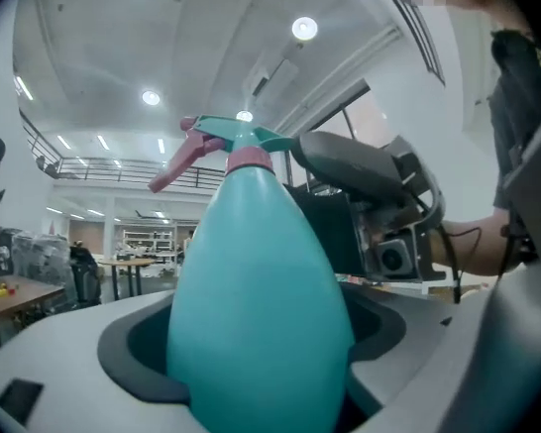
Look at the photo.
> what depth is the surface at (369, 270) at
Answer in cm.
about 8.7 cm
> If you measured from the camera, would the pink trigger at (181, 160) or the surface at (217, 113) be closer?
the pink trigger at (181, 160)
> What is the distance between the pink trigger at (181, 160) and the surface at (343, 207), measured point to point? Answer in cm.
about 13.7 cm
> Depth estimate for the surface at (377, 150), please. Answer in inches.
about 2.8 in
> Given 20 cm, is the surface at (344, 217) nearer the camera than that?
yes
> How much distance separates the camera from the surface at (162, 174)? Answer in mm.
about 109 mm
